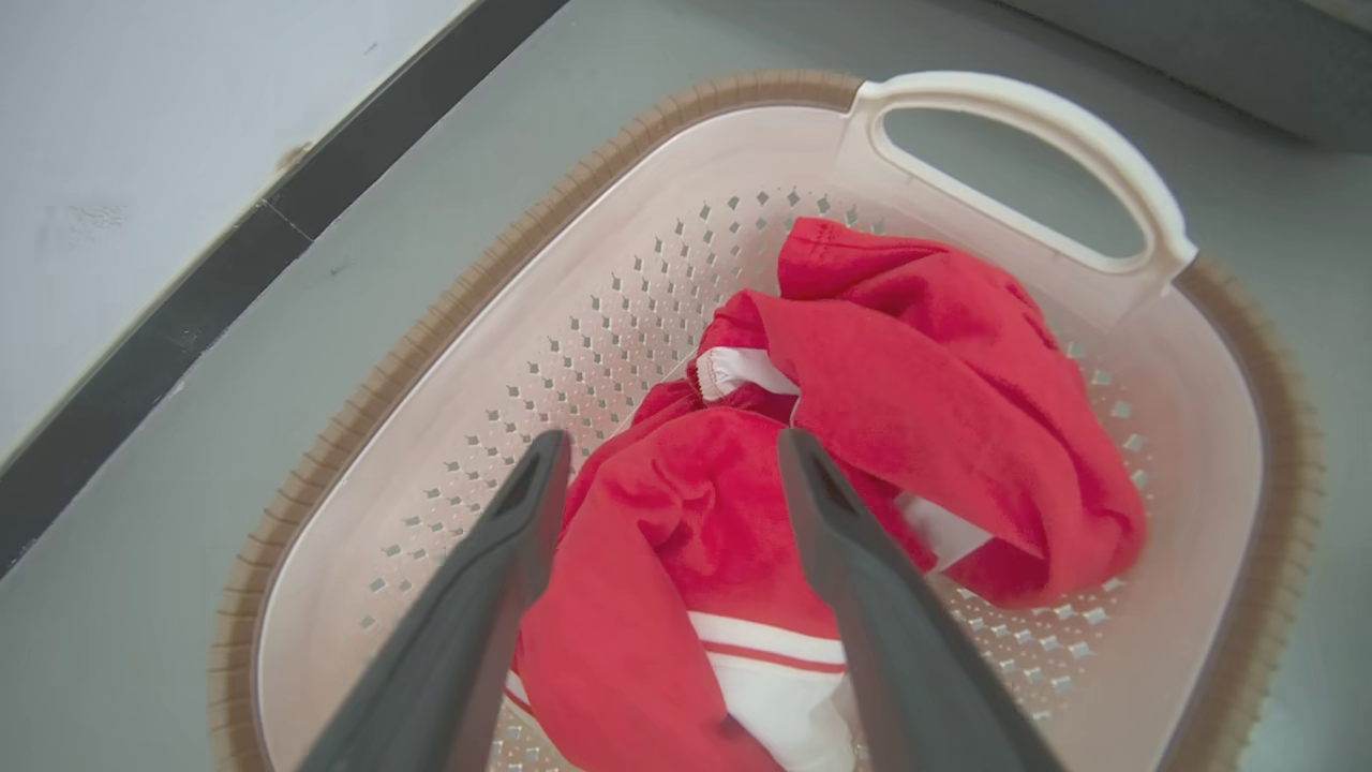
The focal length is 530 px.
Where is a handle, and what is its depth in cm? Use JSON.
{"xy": [993, 98], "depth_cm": 15.5}
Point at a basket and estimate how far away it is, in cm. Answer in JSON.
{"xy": [1136, 666], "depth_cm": 14.3}
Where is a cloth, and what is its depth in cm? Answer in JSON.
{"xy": [679, 673], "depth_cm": 16.5}
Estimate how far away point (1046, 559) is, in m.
0.15
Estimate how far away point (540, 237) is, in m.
0.17
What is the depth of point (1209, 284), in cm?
14.7
